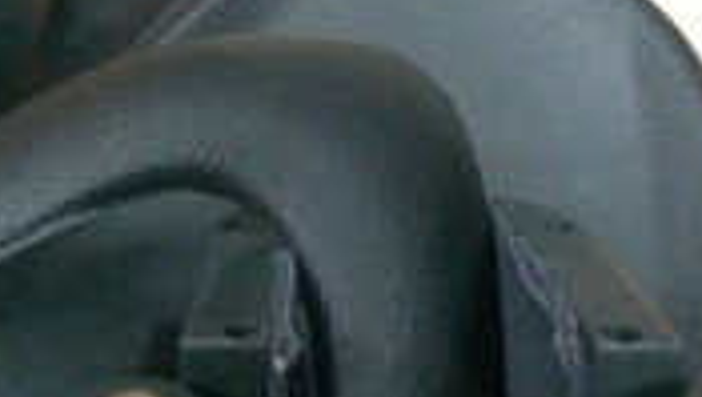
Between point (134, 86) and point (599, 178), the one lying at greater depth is point (599, 178).
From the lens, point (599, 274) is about 3.5 in away.
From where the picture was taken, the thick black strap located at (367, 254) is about 3.8 in away.
